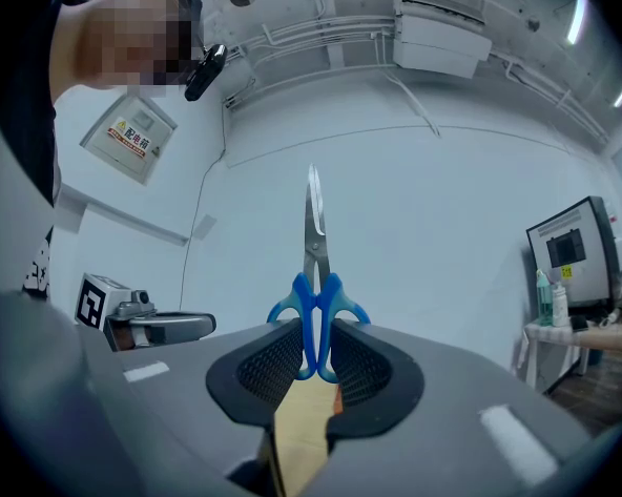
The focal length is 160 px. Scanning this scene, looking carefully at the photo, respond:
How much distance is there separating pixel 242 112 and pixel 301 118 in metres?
0.84

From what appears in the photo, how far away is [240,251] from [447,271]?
1133mm

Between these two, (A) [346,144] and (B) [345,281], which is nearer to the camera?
(B) [345,281]

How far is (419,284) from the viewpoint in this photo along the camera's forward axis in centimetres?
63.7

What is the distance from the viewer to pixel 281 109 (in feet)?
3.94

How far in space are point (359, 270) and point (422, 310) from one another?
1.152ft

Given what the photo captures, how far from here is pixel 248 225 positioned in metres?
0.96

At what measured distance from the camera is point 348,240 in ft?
2.56

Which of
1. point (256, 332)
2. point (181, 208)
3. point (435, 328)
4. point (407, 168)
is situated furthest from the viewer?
point (181, 208)

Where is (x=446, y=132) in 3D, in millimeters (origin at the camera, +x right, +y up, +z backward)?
(975, 833, -760)

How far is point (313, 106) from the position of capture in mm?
1111

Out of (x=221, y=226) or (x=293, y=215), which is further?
(x=221, y=226)

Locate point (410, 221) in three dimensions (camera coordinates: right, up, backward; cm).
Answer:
(50.4, 13.6, -71.5)

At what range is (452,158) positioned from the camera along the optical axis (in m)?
0.71

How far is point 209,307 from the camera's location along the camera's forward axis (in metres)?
0.89

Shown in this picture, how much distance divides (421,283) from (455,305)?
207 millimetres

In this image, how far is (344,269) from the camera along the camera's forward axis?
74.9 cm

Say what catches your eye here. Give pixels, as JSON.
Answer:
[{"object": "scissors", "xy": [316, 307]}]
